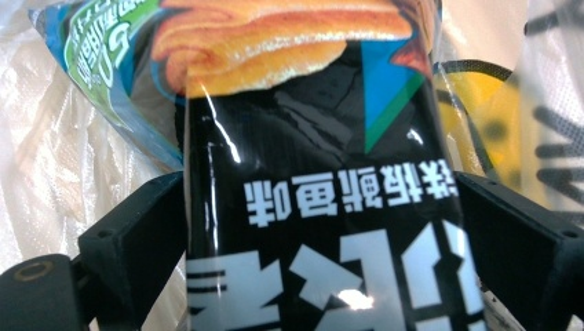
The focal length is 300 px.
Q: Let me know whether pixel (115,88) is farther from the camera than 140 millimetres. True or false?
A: False
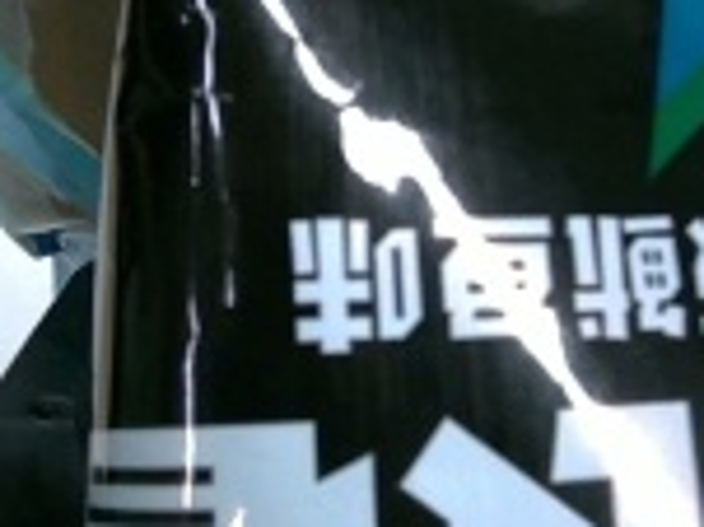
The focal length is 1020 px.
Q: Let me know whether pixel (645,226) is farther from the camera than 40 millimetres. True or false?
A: True
